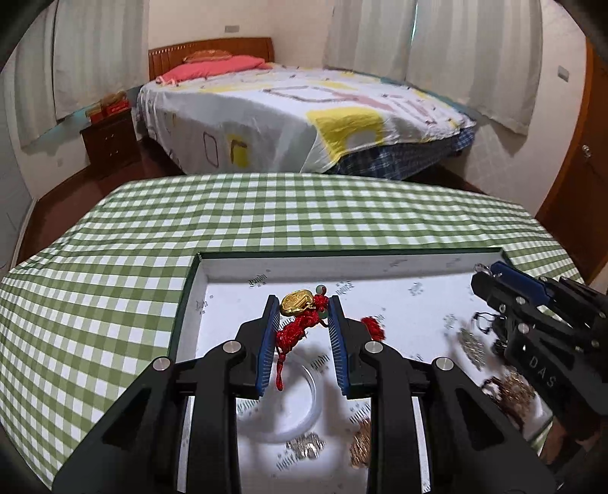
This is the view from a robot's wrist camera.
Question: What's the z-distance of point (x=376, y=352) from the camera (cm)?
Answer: Its depth is about 7.2 centimetres.

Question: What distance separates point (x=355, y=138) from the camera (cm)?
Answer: It's about 43.6 centimetres away.

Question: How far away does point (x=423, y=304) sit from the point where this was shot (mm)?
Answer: 194 millimetres, roughly.

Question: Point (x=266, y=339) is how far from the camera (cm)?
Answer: 8.4 centimetres from the camera.

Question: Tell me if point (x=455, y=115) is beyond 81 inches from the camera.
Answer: No

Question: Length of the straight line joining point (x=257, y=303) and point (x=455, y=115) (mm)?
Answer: Just about 1430 millimetres.

